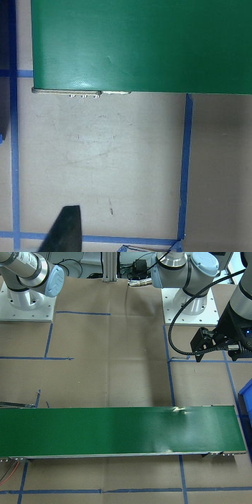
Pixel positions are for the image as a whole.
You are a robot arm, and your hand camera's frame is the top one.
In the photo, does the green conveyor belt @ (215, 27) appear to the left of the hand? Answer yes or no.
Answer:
No
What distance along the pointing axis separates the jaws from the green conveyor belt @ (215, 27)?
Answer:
~0.227 m
